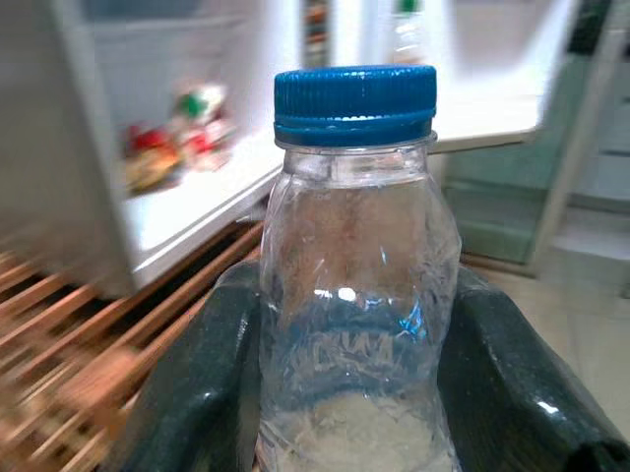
The distance of the matt blue ridged cap at (x=354, y=101) from the surface at (x=223, y=49) is about 61.6 centimeters.
The distance from the camera to the surface at (x=211, y=101) is 50.4 centimeters.
Of the surface at (x=146, y=150) and the surface at (x=224, y=331), the one in front from the camera's view is the surface at (x=224, y=331).
The matt blue ridged cap at (x=354, y=101) is at a depth of 6.4 centimeters.
